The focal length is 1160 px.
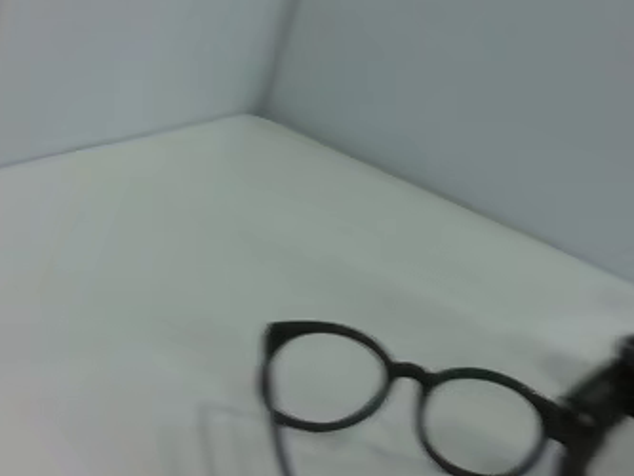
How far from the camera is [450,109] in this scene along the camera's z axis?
0.963 m

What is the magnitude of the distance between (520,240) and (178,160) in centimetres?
28.5

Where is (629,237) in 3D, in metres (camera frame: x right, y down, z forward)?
(0.243, 0.000, 0.921)

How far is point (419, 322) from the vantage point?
711 millimetres

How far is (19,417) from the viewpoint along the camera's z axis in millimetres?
474

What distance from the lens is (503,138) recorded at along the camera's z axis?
0.948m

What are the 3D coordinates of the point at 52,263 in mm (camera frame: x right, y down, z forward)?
(-142, 14, 615)

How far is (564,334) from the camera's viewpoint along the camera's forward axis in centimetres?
77.5

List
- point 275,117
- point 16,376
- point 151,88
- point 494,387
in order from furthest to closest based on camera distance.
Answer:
1. point 275,117
2. point 151,88
3. point 494,387
4. point 16,376

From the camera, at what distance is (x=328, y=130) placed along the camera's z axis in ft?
3.324

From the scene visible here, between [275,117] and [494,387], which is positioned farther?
[275,117]

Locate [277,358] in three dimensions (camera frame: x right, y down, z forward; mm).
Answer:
(-21, 63, 597)

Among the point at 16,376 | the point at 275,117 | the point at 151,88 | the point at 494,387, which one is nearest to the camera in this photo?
the point at 16,376

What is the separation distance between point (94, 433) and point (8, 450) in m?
0.042

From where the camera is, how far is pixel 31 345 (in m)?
0.530

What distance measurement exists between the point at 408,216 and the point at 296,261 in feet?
0.615

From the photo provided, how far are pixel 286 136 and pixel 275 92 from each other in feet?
0.189

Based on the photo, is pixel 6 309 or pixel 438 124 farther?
pixel 438 124

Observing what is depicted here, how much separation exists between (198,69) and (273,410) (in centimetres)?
42.2

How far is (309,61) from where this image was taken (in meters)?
1.010

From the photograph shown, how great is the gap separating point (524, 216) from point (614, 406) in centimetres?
51.2

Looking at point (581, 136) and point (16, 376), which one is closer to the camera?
point (16, 376)

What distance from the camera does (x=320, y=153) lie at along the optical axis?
97.5 centimetres
